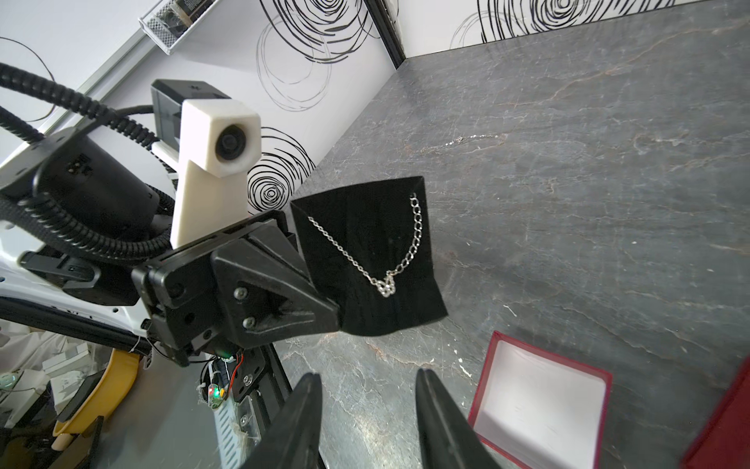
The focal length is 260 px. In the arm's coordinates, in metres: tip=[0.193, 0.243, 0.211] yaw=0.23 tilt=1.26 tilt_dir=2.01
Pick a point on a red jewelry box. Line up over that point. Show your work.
Red jewelry box: pixel (537, 412)
Spot straight below the gripper: (493, 444)
Offset right in the image ≈ 0.040 m
Offset up in the image ≈ 0.018 m
Image right, in the arm's axes = (cos(yaw), sin(yaw)) = (cos(0.23), sin(0.23)) = (0.974, 0.228)
Image up, in the arm's axes = (-sin(yaw), cos(yaw)) = (-0.228, 0.974)
Move = offset right × image right + offset up × image up = 0.040 × (0.974, 0.228) + 0.018 × (-0.228, 0.974) = (0.035, 0.027) m
Target = tip + move = (0.193, 0.243) + (0.035, 0.027) = (0.228, 0.270) m
Length of the move = √(0.035² + 0.027²) = 0.044 m
Lined up before moving (within 0.02 m)? 0.044 ≥ 0.02, so no
